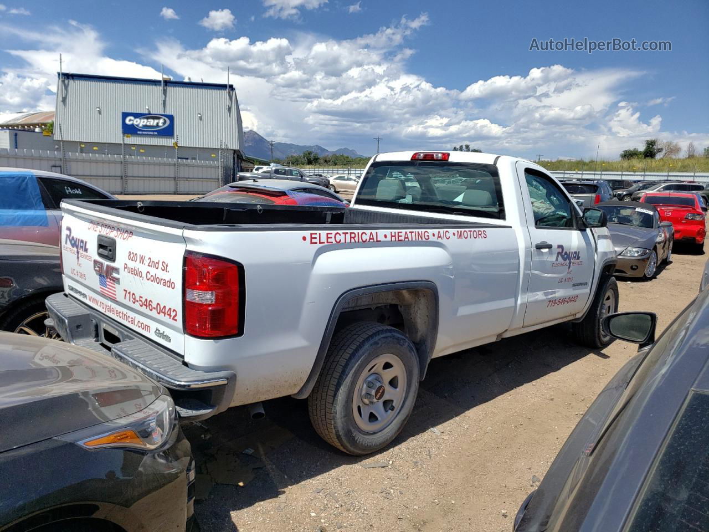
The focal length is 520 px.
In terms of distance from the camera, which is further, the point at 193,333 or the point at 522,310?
the point at 522,310

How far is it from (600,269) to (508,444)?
2635 millimetres

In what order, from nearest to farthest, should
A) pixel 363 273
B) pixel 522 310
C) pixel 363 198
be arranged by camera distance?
pixel 363 273
pixel 522 310
pixel 363 198

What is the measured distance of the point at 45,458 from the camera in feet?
5.09

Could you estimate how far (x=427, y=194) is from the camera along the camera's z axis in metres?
4.94

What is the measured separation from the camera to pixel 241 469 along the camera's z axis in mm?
3262

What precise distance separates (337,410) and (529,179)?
2831 millimetres

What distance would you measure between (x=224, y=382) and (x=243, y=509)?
82 cm

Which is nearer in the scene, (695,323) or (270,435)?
(695,323)

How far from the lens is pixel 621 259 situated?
1010 cm

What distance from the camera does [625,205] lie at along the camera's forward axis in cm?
1177

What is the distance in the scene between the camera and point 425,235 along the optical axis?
11.5ft

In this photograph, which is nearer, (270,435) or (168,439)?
(168,439)

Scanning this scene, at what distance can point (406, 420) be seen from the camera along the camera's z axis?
12.0 ft

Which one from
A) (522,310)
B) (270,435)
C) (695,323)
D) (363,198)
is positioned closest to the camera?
(695,323)

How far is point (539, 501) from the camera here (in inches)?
62.0

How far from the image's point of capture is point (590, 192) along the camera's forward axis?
52.9 feet

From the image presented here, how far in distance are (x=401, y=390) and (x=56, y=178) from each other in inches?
213

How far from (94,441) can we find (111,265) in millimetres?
1674

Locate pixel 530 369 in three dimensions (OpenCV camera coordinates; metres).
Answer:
(1.80, 1.06, 5.27)

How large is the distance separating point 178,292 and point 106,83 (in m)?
44.6

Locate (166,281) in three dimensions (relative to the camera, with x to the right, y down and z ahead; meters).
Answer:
(-0.99, 0.08, 2.70)

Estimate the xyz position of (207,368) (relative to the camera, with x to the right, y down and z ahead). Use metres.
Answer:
(-0.74, 0.51, 2.59)
